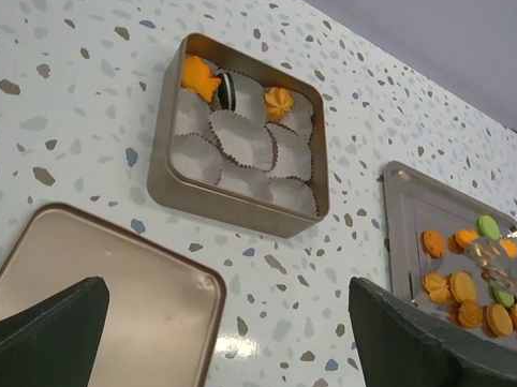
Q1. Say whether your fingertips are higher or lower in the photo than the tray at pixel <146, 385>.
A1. Higher

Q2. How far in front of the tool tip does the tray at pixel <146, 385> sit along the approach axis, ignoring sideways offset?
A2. Roughly 1.7 in

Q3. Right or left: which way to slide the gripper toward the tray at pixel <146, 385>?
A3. Left

